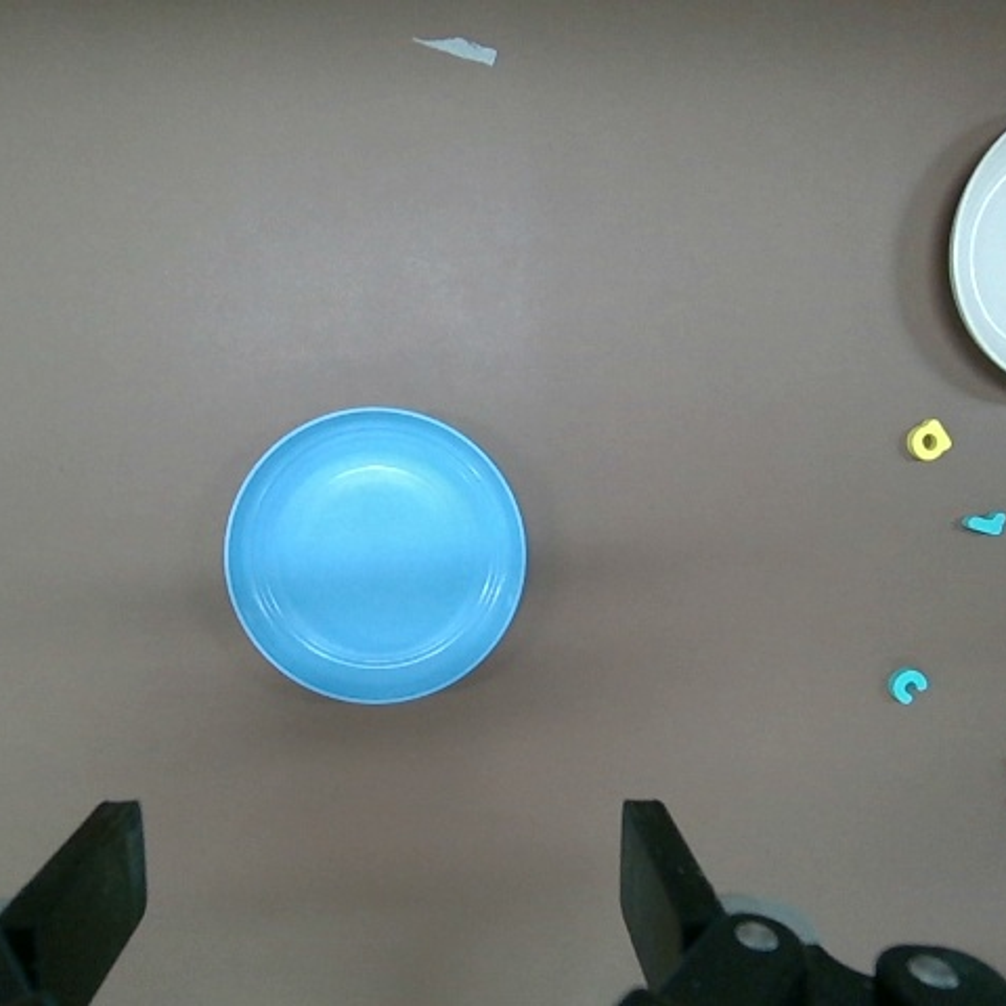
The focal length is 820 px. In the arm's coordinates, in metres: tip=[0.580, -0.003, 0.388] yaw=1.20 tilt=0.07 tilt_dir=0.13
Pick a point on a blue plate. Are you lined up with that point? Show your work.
Blue plate: pixel (376, 545)
Spot straight below the gripper: (402, 519)
Offset right in the picture ~ -0.018 m
Offset up in the picture ~ -0.017 m
Picture right, in the arm's axes = (cos(yaw), sin(yaw)) = (cos(1.20), sin(1.20)) = (0.362, 0.932)
Picture up, in the arm's axes = (-sin(yaw), cos(yaw)) = (-0.932, 0.362)
Move = offset right * picture right + offset up * picture up = -0.018 * (0.362, 0.932) + (-0.017) * (-0.932, 0.362) = (0.009, -0.023) m
Target = tip + move = (0.580, -0.003) + (0.009, -0.023) = (0.589, -0.026) m
Length of the move = sqrt(0.009**2 + (-0.023)**2) = 0.025 m
Lined up (within 0.02 m)? 0.025 >= 0.02, so no
